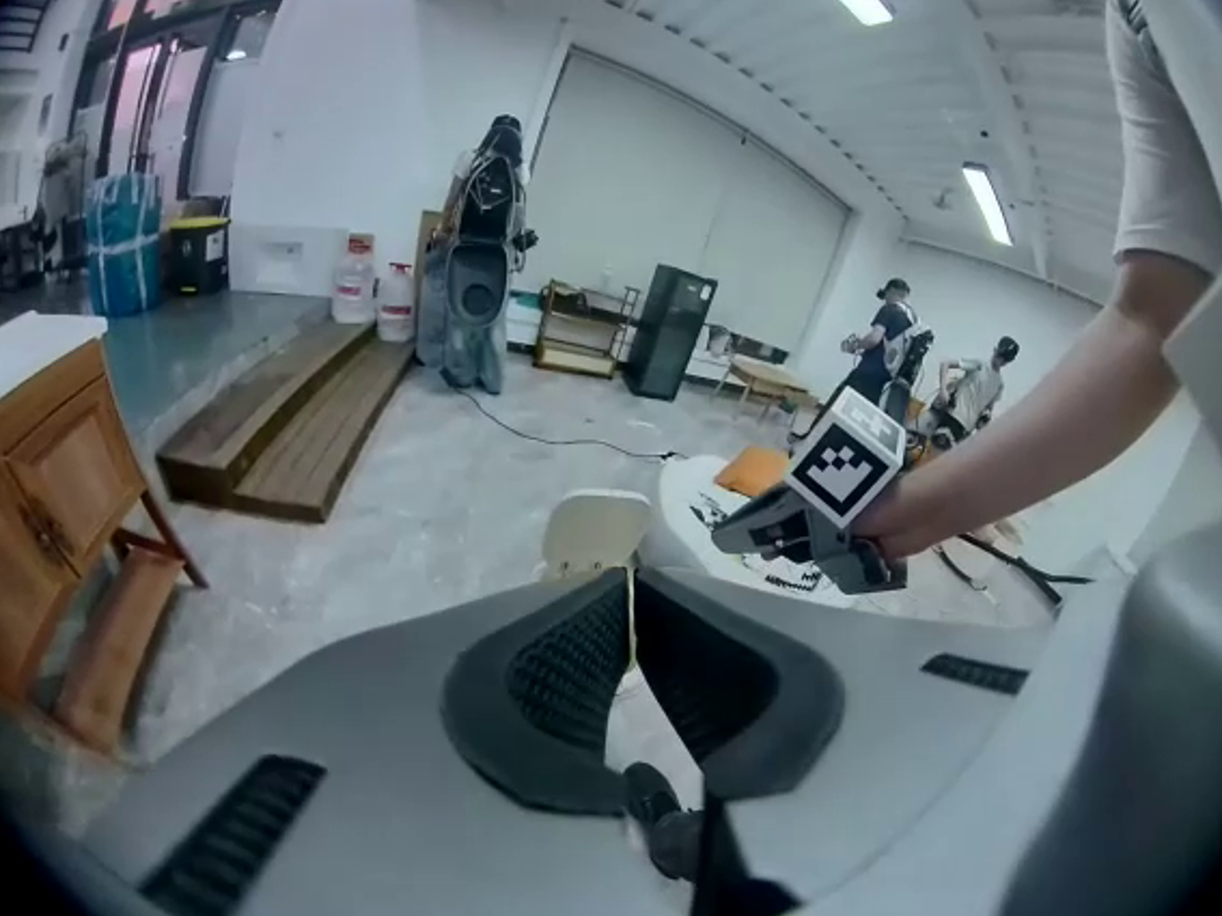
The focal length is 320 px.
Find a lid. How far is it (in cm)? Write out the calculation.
Pixel: (593, 531)
Opposite edges: (545, 536), (648, 529)
Apparent size = √((648 - 545)² + (536 - 529)²) = 103 px
Real size ≈ 19.4 cm
Distance = focal length × real size / apparent size = 320 × 19.4 / 103 = 60.3 cm
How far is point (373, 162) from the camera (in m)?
1.615
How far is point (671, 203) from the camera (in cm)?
264.8
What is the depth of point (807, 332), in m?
3.852
